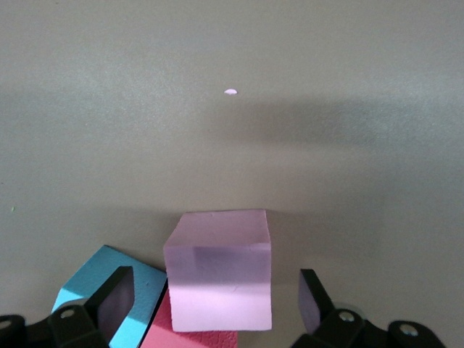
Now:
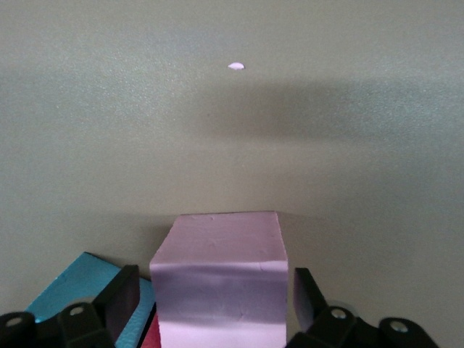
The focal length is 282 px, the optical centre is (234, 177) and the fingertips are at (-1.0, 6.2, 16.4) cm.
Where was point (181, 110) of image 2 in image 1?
[186, 126]
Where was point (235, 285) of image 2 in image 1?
[230, 263]
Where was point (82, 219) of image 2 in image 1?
[103, 217]
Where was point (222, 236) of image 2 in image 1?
[220, 227]
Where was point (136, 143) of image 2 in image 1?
[150, 153]
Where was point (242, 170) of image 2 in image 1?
[236, 174]
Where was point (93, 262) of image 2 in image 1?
[112, 254]
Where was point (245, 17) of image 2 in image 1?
[238, 54]
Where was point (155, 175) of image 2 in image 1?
[165, 180]
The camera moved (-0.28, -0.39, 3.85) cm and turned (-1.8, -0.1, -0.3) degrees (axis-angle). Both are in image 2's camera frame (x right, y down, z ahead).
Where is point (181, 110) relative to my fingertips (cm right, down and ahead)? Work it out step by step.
In image 1: (186, 126)
Lens distortion: small
With the camera's turn undone = (186, 126) rotated by (1.8, 0.1, 0.3) degrees = (187, 117)
Parallax in y = 117 - 110 = 7 px, too small to triangulate
Depth ≈ 16.7 cm
Right of the camera = (x - centre x) × depth / focal length = (181 - 234) × 16.7 / 282 = -3.1 cm
Down from the camera = (y - centre y) × depth / focal length = (110 - 177) × 16.7 / 282 = -4.0 cm
Offset = (right, down, depth) - fingertips = (-3.1, -4.0, 16.7) - (-1.0, 6.2, 16.4) = (-2.1, -10.2, 0.3) cm
Would closing now pinch that exact spot? no
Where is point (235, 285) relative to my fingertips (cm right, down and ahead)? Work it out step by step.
In image 1: (230, 263)
Lens distortion: small
With the camera's turn undone = (230, 263) rotated by (1.8, 0.1, 0.3) degrees = (230, 253)
Parallax in y = 253 - 285 = -32 px
Pixels from centre = 253 - 177 = 76 px
Depth = (focal length × move down - pixels from centre × move ahead) / parallax = (282 × (-0.39) - 76 × 3.85) / (-32) = (-109.98 - 292.6) / (-32) = -402.58 / (-32) = 12.6 cm
Right of the camera = (x - centre x) × depth / focal length = (235 - 234) × 12.6 / 282 = 0.0 cm
Down from the camera = (y - centre y) × depth / focal length = (285 - 177) × 12.6 / 282 = 4.8 cm
Offset = (right, down, depth) - fingertips = (0.0, 4.8, 12.6) - (-1.0, 6.2, 16.4) = (1.0, -1.4, -3.8) cm
Would closing now pinch that exact spot? maybe
